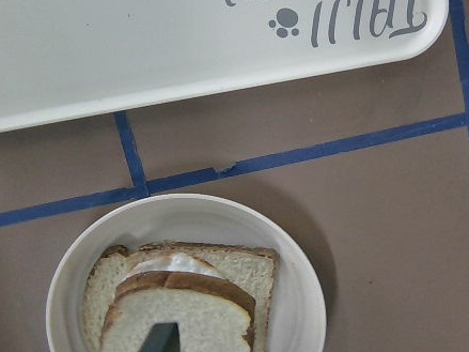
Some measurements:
With respect to the gripper, is the plate located at (186, 217) located on the left or on the right? left
how far till the fingertips are even with the plate located at (186, 217)
Give it in cm. 19.6
